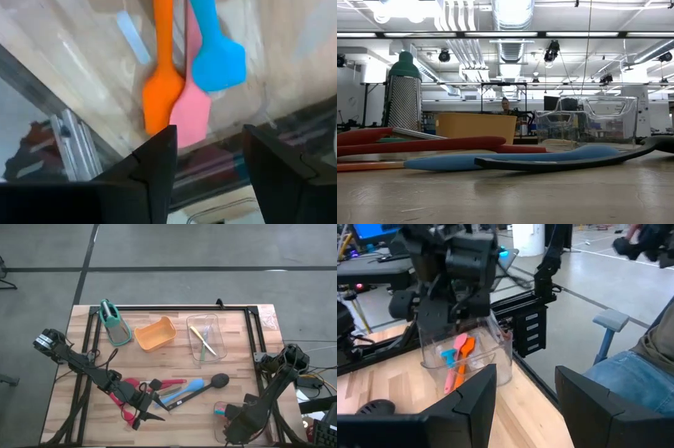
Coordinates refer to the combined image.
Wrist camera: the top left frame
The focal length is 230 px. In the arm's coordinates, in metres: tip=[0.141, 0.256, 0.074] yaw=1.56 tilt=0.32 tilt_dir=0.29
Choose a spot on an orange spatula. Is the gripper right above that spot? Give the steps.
Orange spatula: pixel (159, 79)
Where the gripper would land: (198, 65)
Gap right in the image ≈ -0.029 m
Gap up in the image ≈ -0.013 m
Image right, in the arm's axes = (cos(yaw), sin(yaw)) = (cos(1.56), sin(1.56)) = (0.011, 1.000)
Image up, in the arm's axes = (-sin(yaw), cos(yaw)) = (-1.000, 0.011)
Move = gap right · image right + gap up · image up = -0.029 · (0.011, 1.000) + (-0.013) · (-1.000, 0.011) = (0.013, -0.029) m
Goal = tip + move = (0.141, 0.256) + (0.013, -0.029) = (0.154, 0.227) m
Distance to move = √(0.013² + (-0.029)²) = 0.032 m
Lined up (within 0.02 m)? 0.032 ≥ 0.02, so no
